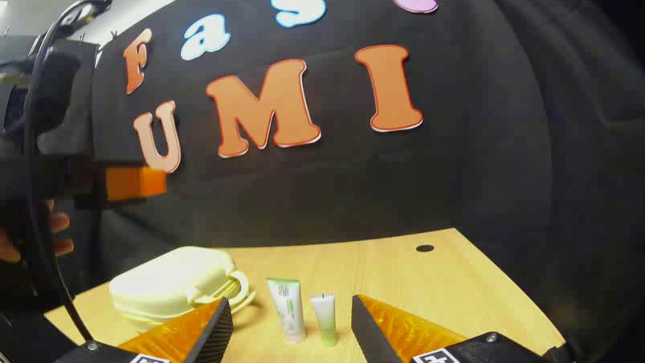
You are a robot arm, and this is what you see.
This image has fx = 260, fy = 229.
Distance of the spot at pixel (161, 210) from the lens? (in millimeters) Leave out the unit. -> 954
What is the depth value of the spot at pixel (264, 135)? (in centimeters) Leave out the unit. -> 79.5
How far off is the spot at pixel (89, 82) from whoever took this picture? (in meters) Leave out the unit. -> 0.888
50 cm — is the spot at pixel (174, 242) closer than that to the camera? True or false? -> False
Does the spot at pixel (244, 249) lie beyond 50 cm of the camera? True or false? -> True
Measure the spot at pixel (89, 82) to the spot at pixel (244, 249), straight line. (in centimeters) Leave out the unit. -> 137.1
